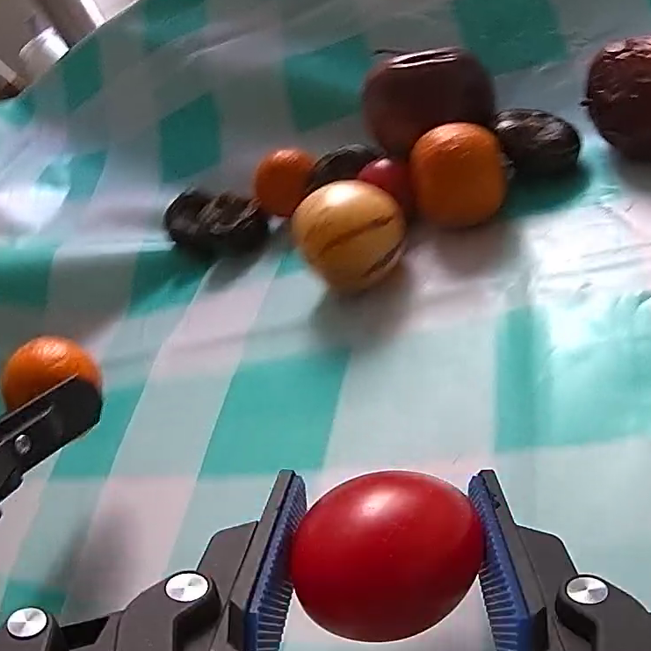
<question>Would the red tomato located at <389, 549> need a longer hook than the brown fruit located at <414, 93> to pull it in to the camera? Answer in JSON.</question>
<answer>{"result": "no"}</answer>
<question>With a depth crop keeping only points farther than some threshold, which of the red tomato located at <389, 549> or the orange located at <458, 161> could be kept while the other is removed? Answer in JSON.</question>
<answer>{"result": "the orange"}</answer>
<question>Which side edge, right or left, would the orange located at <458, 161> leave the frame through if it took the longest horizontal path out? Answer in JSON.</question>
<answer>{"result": "left"}</answer>
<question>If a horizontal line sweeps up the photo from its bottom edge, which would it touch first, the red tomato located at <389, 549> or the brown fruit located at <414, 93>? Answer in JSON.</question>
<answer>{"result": "the red tomato"}</answer>
